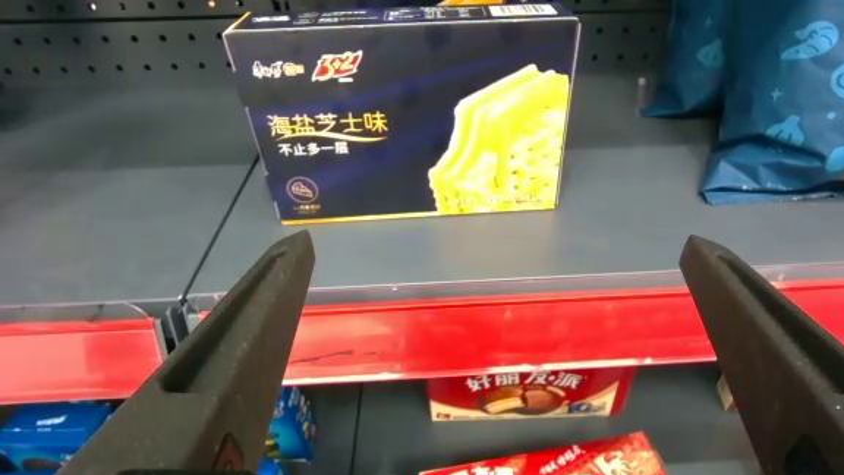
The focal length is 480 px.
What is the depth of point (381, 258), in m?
0.255
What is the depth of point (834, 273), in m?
0.240
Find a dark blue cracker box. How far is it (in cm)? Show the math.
Location: (403, 109)
Endpoints: (249, 119), (568, 101)
Span in pixels = √((568 − 249)² + (119 − 101)²) = 320 px
Actual span ≈ 16.9 cm
Depth = focal length × actual span ÷ span in pixels = 480 × 16.9 ÷ 320 = 25.3 cm
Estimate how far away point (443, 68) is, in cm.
24.5
